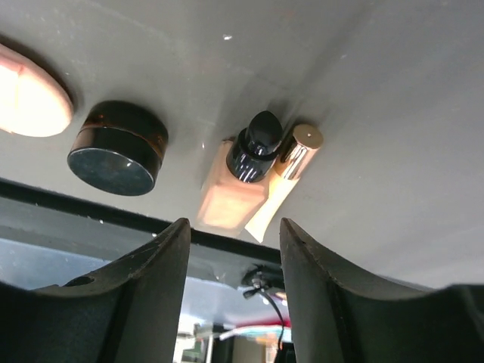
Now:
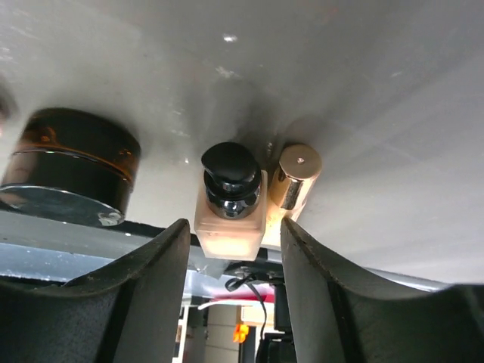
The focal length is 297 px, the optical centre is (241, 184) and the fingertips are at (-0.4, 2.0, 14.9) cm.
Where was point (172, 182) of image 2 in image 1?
[192, 168]
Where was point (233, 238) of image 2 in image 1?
[242, 201]
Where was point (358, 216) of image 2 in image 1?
[355, 202]
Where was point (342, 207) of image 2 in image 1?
[339, 191]
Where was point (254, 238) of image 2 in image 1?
[258, 202]
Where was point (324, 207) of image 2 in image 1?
[321, 192]
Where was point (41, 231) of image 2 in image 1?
[81, 232]
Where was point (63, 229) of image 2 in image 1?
[99, 230]
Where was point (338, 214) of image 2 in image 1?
[336, 200]
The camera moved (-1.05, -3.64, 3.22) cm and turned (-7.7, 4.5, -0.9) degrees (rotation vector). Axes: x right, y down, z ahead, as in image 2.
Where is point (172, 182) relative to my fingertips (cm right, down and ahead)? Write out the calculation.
Same point in image 1: (192, 168)
Lens distortion: small
Corrected for the turn = (192, 168) rotated by (7.7, -4.5, 0.9) degrees = (167, 126)
Parallax in y = 126 − 182 = -56 px
Pixels from centre = 126 − 184 = -58 px
Depth = (focal length × move down − pixels from centre × move ahead) / parallax = (297 × (-3.64) − (-58) × 3.22) / (-56) = (-1081.08 − (-186.76)) / (-56) = -894.32 / (-56) = 16.0 cm
Right of the camera = (x − centre x) × depth / focal length = (172 − 241) × 16.0 / 297 = -3.7 cm
Down from the camera = (y − centre y) × depth / focal length = (182 − 184) × 16.0 / 297 = -0.1 cm
From the fingertips = (right, down, depth) − fingertips = (-3.7, -0.1, 16.0) − (-0.4, 2.0, 14.9) = (-3.3, -2.1, 1.1) cm
Between the fingers? no
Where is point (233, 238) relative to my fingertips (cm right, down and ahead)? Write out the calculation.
Same point in image 1: (242, 201)
Lens distortion: small
Corrected for the turn = (242, 201) rotated by (7.7, -4.5, 0.9) degrees = (219, 161)
Parallax in y = 161 − 238 = -77 px
Pixels from centre = 161 − 184 = -23 px
Depth = (focal length × move down − pixels from centre × move ahead) / parallax = (297 × (-3.64) − (-23) × 3.22) / (-77) = (-1081.08 − (-74.06)) / (-77) = -1007.02 / (-77) = 13.1 cm
Right of the camera = (x − centre x) × depth / focal length = (233 − 241) × 13.1 / 297 = -0.4 cm
Down from the camera = (y − centre y) × depth / focal length = (238 − 184) × 13.1 / 297 = 2.4 cm
From the fingertips = (right, down, depth) − fingertips = (-0.4, 2.4, 13.1) − (-0.4, 2.0, 14.9) = (0.0, 0.4, -1.8) cm
Between the fingers? maybe
